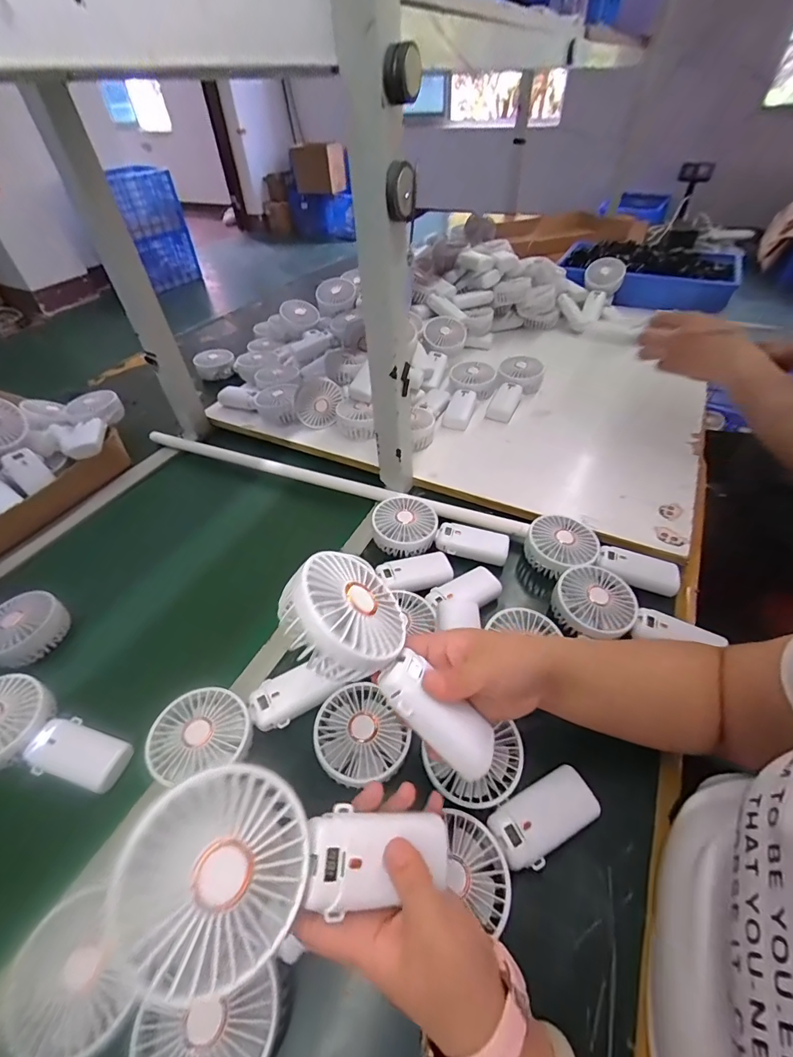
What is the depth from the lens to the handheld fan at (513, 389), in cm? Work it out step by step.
Opposite edges: (525, 356), (506, 423)
Actual span across the line of sight ~ 13.3 cm
Span in pixels = sqrt((525 - 506)**2 + (423 - 356)**2) = 70 px
Focal length ~ 430 px
Depth = focal length * actual span / span in pixels = 430 * 13.3 / 70 = 81.7 cm
